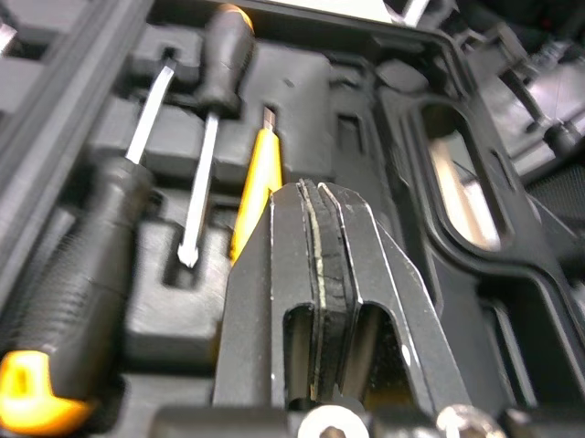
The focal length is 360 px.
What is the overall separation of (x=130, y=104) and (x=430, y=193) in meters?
0.130

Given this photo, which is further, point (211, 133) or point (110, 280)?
point (211, 133)

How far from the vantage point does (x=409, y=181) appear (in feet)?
0.491

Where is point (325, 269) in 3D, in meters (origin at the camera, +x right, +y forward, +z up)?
(0.006, 0.063, -0.009)

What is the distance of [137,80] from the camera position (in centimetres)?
17.1

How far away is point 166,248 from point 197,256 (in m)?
0.010

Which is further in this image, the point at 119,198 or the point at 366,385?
the point at 119,198

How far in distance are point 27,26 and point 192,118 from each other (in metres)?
0.094

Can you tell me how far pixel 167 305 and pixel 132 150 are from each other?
66 millimetres

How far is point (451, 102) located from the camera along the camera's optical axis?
18.5 cm

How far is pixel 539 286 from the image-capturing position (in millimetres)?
126

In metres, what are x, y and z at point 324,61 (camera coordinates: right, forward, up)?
(0.017, 0.193, 0.085)

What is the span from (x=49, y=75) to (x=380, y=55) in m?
0.174

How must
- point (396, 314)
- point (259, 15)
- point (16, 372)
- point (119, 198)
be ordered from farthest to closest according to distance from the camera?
point (259, 15), point (119, 198), point (16, 372), point (396, 314)

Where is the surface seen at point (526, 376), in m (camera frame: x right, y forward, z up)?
(0.081, 0.122, -0.055)

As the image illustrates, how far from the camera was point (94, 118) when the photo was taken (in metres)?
0.138

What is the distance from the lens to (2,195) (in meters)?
0.110

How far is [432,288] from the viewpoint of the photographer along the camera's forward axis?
0.414ft

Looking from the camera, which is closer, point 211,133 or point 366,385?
point 366,385

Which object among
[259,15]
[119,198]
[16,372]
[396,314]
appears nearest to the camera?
[396,314]

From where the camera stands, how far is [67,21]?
0.170 m

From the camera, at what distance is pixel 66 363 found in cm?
9.0

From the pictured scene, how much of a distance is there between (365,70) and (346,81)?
0.017 m
